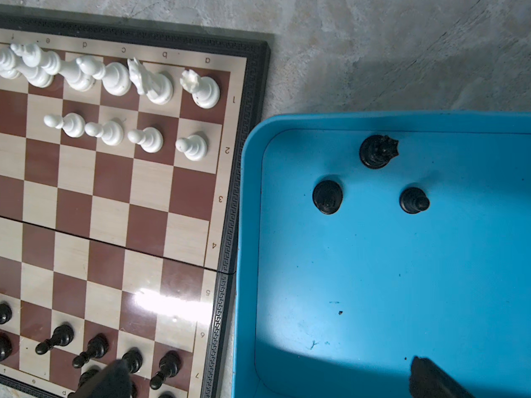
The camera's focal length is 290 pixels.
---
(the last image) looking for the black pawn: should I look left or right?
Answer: left
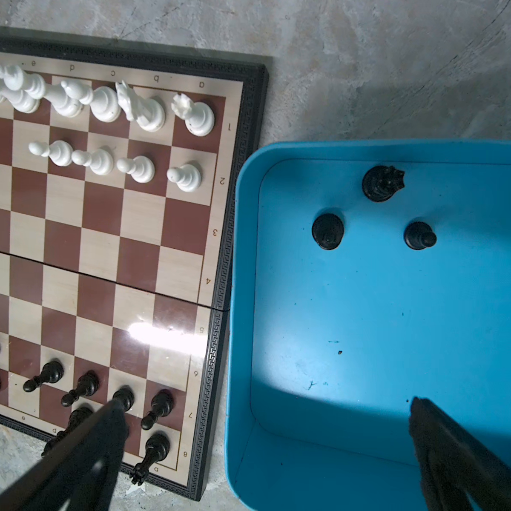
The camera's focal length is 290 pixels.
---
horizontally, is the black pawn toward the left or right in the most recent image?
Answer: left
